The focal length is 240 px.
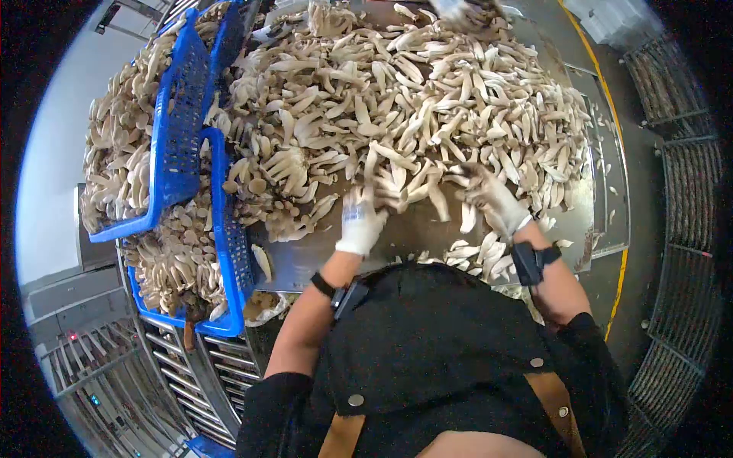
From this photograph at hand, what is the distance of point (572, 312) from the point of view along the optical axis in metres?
0.266

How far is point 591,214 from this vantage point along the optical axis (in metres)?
0.469

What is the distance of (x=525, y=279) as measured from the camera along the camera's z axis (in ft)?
0.969

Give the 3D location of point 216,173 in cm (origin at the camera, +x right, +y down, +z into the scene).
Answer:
(-32.4, -12.9, 39.2)

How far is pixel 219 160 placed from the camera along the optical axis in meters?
0.391

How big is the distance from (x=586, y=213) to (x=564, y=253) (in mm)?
145

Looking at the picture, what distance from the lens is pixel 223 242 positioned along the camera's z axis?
39.8 centimetres

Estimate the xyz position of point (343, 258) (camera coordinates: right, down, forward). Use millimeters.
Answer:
(-55, 40, 422)

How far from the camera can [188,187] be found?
367 mm

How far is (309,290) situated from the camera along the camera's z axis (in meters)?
0.376

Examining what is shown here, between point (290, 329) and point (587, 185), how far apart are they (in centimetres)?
81.1

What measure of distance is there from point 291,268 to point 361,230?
0.256 m

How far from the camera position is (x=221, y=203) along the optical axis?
0.398 meters

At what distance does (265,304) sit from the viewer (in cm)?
116.1

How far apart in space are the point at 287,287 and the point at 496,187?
0.551 m

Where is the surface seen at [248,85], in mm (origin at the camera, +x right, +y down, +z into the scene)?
(-297, -356, 409)
